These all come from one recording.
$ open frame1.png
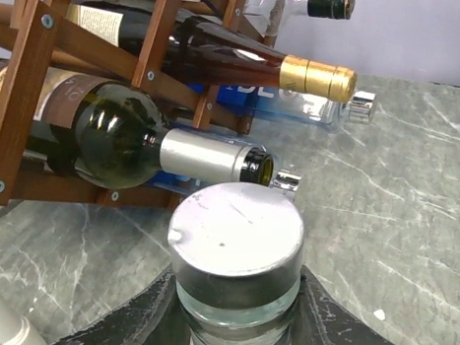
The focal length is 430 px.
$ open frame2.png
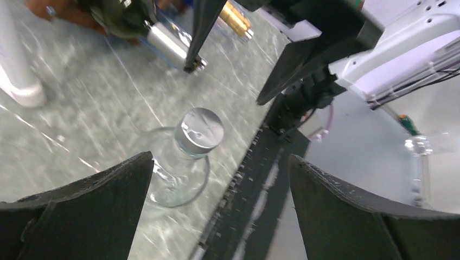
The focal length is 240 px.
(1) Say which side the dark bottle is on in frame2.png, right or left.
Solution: Left
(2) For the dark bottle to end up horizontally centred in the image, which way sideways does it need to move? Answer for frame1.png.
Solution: Right
